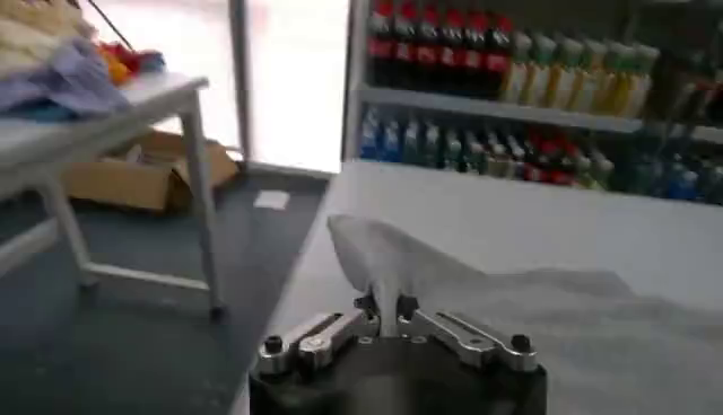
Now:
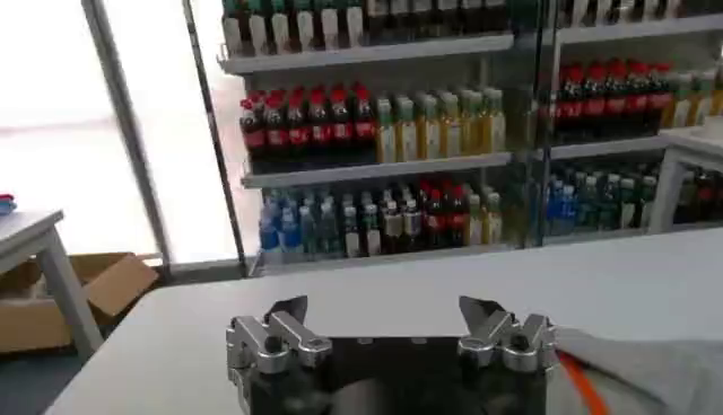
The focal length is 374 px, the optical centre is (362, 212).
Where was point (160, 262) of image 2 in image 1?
[240, 157]
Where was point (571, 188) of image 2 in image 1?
[692, 174]
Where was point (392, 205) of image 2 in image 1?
[498, 149]
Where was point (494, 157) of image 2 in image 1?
[622, 122]
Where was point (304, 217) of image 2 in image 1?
[408, 140]
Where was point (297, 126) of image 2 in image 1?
[429, 44]
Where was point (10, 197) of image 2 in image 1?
[159, 53]
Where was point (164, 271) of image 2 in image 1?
[242, 167]
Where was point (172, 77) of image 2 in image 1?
out of view
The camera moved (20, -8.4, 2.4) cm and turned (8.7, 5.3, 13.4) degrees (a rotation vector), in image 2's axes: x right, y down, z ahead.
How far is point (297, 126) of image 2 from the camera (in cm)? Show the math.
In image 1: (429, 44)
Lens distortion: small
Without the rotation = (429, 44) rotated by (-8.7, -5.3, -13.4) degrees = (360, 103)
Disparity in x = 360 - 297 = 63 px
Pixels from centre = 360 - 362 = -2 px
Depth = (focal length · move right - pixels from centre · move ahead) / disparity = (374 · 20 - (-2) · 2.4) / 63 = (7480 - (-4.8)) / 63 = 7484.8 / 63 = 118.8 cm
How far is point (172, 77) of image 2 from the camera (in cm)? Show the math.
In image 1: out of view, so can't triangulate
Depth by eye ≈ 171.2 cm
